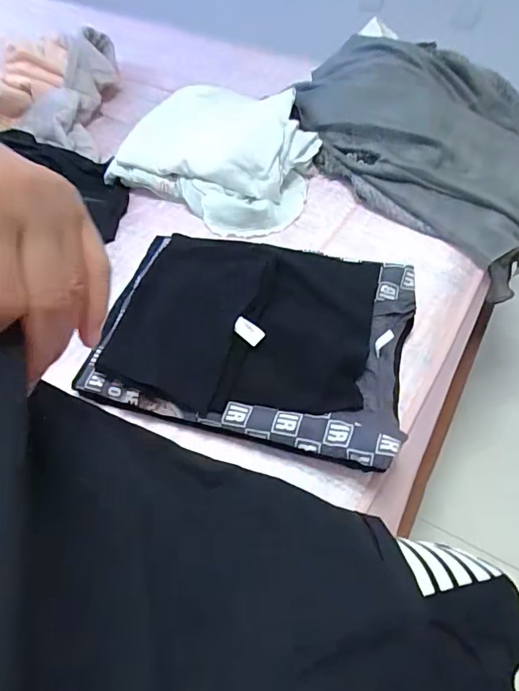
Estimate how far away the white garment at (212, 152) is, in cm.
78.7
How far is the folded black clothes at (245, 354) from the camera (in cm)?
58.2
